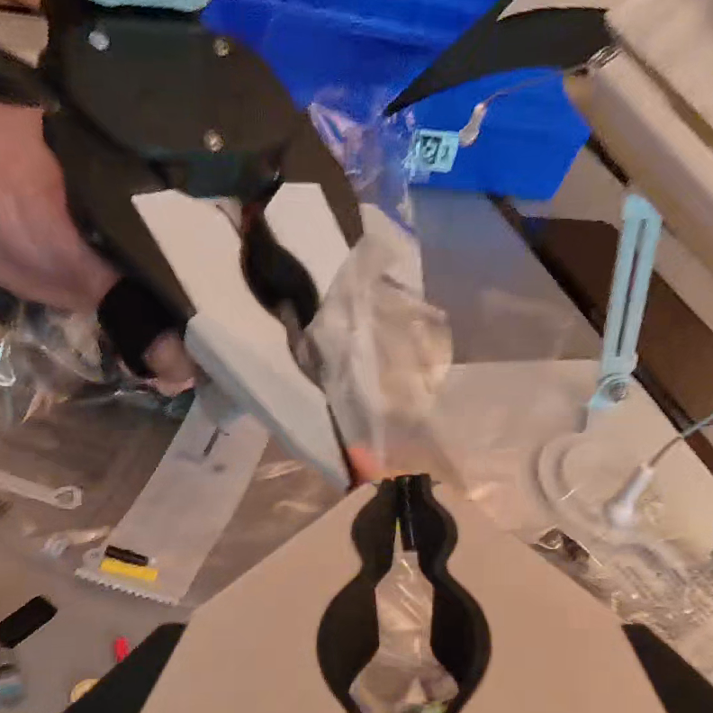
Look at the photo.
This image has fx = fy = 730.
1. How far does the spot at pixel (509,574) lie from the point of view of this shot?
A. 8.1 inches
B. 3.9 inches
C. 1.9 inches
B. 3.9 inches
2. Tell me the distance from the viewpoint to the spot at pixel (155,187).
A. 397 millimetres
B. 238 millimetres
B. 238 millimetres
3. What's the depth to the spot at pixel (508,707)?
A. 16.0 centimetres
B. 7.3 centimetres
B. 7.3 centimetres
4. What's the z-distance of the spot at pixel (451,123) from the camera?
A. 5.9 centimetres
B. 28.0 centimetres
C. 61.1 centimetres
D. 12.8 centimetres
C. 61.1 centimetres
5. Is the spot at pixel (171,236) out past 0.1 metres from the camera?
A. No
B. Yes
B. Yes
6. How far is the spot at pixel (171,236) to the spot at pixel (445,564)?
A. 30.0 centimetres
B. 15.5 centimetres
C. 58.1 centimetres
B. 15.5 centimetres
